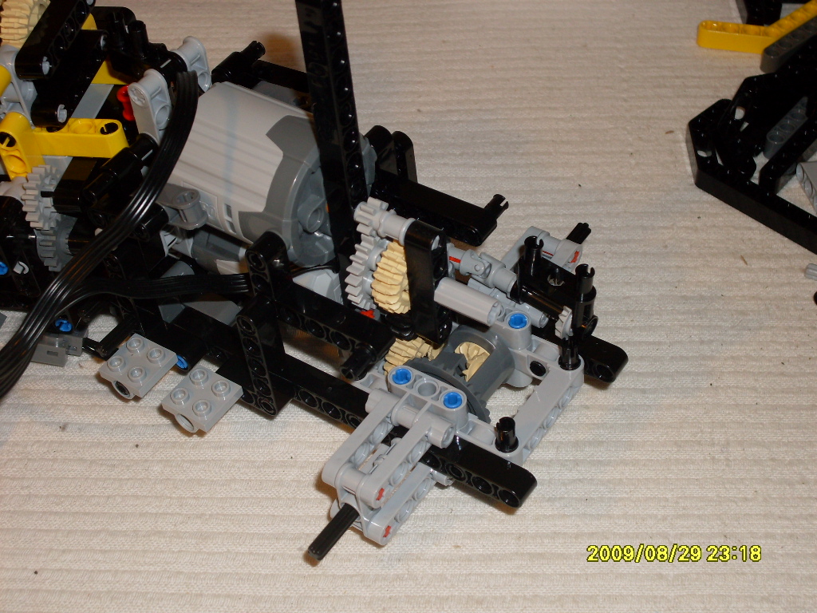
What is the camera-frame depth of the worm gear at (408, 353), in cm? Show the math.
Edge pixels: (383, 365), (440, 348)
True size parallel to the image plane ≈ 1.6 cm
Apparent size = sqrt((440 - 383)^2 + (365 - 348)^2) = 59 px
Focal length ≈ 1680 px
Distance = focal length * true size / apparent size = 1680 * 1.6 / 59 = 45.6 cm
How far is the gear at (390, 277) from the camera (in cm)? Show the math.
Edge pixels: (389, 242), (397, 313)
True size parallel to the image plane ≈ 1.9 cm
Apparent size = sqrt((397 - 389)^2 + (313 - 242)^2) = 71 px
Distance = focal length * true size / apparent size = 1680 * 1.9 / 71 = 45.0 cm
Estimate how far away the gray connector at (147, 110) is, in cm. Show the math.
Edge pixels: (143, 74), (160, 140)
True size parallel to the image plane ≈ 1.8 cm
Apparent size = sqrt((160 - 143)^2 + (140 - 74)^2) = 68 px
Distance = focal length * true size / apparent size = 1680 * 1.8 / 68 = 44.5 cm
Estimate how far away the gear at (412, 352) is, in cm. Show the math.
Edge pixels: (383, 365), (440, 348)
True size parallel to the image plane ≈ 1.6 cm
Apparent size = sqrt((440 - 383)^2 + (365 - 348)^2) = 59 px
Distance = focal length * true size / apparent size = 1680 * 1.6 / 59 = 45.6 cm
